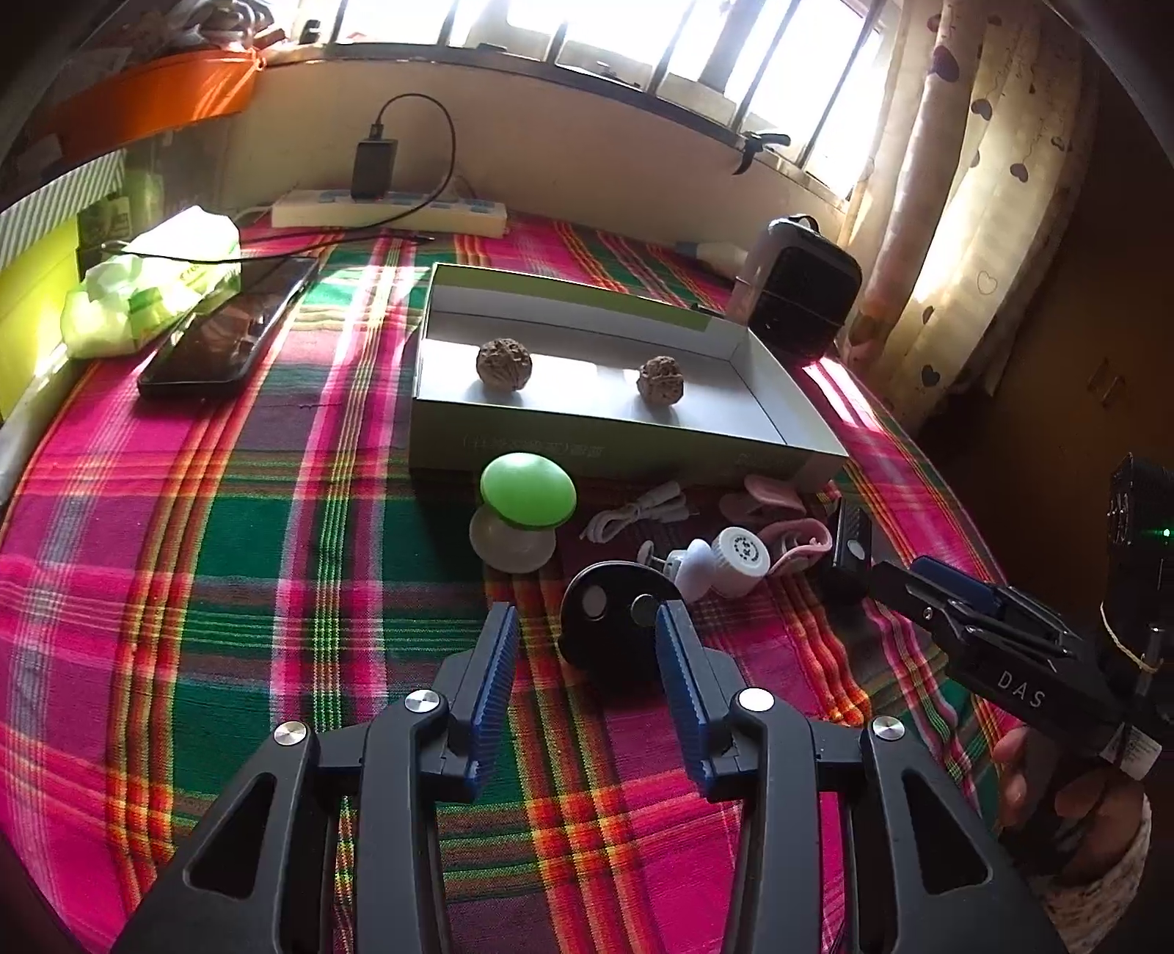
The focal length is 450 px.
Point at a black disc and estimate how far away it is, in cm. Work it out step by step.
Pixel: (609, 604)
Opposite edges: (599, 680), (631, 562)
Apparent span = √((631 − 599)² + (680 − 562)²) = 122 px
Real span ≈ 4.1 cm
Distance from the camera = focal length × real span / apparent span = 450 × 4.1 / 122 = 15.1 cm
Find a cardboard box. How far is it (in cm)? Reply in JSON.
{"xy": [743, 419], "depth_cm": 29.1}
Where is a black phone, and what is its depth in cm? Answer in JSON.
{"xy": [210, 352], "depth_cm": 18.0}
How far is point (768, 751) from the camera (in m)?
0.062
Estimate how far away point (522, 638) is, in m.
0.147
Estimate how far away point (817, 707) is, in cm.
16.0
